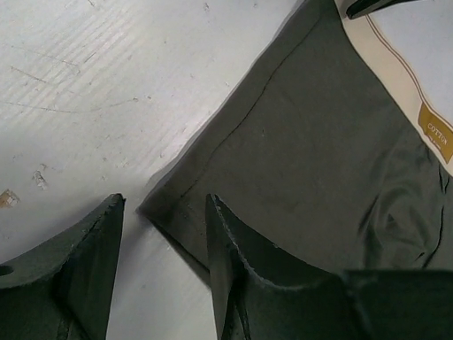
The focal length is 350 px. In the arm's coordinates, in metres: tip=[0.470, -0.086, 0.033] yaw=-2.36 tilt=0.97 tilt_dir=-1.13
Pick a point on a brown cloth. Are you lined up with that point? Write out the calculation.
Brown cloth: pixel (311, 152)
Going straight down, the gripper lands at: (149, 195)
Gap right in the image ≈ 0.110 m
Gap up in the image ≈ 0.021 m
Image right, in the arm's axes = (cos(yaw), sin(yaw)) = (cos(-2.36), sin(-2.36)) = (-0.710, -0.704)
Image up, in the arm's axes = (-sin(yaw), cos(yaw)) = (0.704, -0.710)
Move = gap right × image right + gap up × image up = 0.110 × (-0.710, -0.704) + 0.021 × (0.704, -0.710) = (-0.063, -0.092) m
Target = tip + move = (0.470, -0.086) + (-0.063, -0.092) = (0.407, -0.178) m
Length of the move = √((-0.063)² + (-0.092)²) = 0.112 m
Lined up (within 0.02 m)? 0.112 ≥ 0.02, so no
